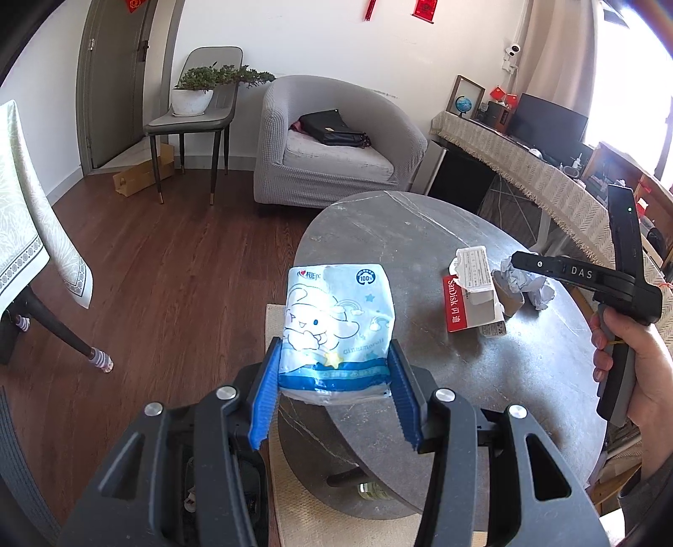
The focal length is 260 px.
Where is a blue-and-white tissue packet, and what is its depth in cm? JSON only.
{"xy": [340, 314], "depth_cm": 12.8}
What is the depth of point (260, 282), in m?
0.889
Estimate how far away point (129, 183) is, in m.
1.057
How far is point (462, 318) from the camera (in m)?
0.206
